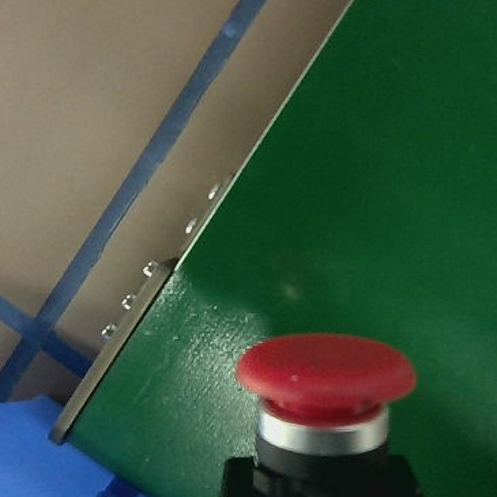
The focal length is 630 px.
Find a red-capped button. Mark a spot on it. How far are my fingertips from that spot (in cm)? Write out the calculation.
Where the fingertips would meet: at (313, 496), depth ≈ 16.0 cm
Red-capped button: at (320, 380), depth ≈ 13.9 cm
Ahead = object depth − fingertip depth = 13.9 − 16.0 = -2.1 cm
Right of the fingertips ≈ 0.0 cm
Down from the fingertips ≈ -3.3 cm
Straight-line distance = √(ahead² + right² + down²) = √((-2.1)² + 0.0² + (-3.3)²) = 3.9 cm
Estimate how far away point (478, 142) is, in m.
0.20
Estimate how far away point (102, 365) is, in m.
0.22
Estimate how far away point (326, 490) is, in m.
0.13
